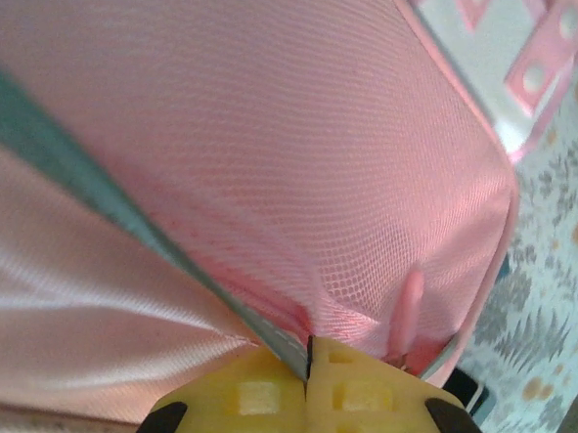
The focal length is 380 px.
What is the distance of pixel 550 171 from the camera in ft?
1.378

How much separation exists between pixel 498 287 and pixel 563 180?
147mm

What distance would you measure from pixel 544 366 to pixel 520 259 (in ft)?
0.676

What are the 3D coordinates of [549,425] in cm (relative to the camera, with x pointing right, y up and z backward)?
(41.2, -33.2, -58.5)

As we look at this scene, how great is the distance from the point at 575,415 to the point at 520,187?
20.05 inches

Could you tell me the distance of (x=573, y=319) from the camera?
527mm

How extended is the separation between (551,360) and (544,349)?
33 millimetres

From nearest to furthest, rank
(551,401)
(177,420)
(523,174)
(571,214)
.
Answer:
1. (177,420)
2. (523,174)
3. (571,214)
4. (551,401)

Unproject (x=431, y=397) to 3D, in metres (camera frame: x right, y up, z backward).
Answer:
(0.024, -0.031, -0.064)

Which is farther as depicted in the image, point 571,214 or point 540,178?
point 571,214

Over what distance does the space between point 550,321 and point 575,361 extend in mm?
127

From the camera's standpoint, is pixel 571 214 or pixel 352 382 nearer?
pixel 352 382

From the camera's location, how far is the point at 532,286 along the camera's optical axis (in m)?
0.467

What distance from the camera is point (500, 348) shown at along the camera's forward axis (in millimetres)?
476

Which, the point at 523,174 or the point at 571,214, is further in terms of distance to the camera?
the point at 571,214

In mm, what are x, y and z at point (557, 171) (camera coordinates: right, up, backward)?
(309, 52, -425)

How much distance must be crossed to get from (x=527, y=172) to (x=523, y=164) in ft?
0.043

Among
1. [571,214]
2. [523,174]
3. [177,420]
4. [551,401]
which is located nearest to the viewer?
[177,420]

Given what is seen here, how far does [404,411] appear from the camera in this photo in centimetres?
6.1

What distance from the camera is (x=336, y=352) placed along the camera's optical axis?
0.268ft

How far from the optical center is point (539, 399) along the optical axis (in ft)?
1.809

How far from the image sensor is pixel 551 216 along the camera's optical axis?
1.454 ft

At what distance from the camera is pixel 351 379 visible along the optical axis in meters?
0.071
